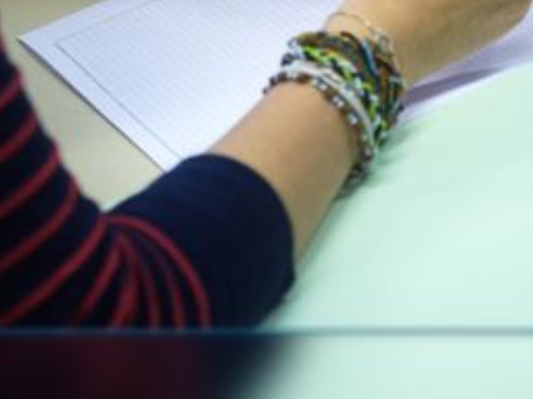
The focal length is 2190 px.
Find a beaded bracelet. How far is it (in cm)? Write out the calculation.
Pixel: (350, 84)
Edge pixels: (310, 34), (387, 134)
Apparent size = sqrt((387 - 310)**2 + (134 - 34)**2) = 126 px
Actual size ~ 5.8 cm
Depth = focal length * actual size / apparent size = 2190 * 5.8 / 126 = 100.8 cm
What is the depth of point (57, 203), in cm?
89.1
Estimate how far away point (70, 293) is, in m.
0.899
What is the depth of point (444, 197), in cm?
98.9
